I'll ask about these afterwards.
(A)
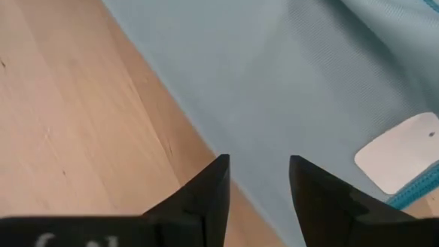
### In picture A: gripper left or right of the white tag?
Left.

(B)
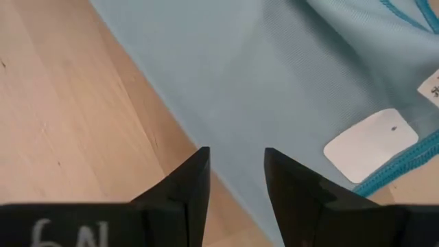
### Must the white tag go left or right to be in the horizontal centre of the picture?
Left.

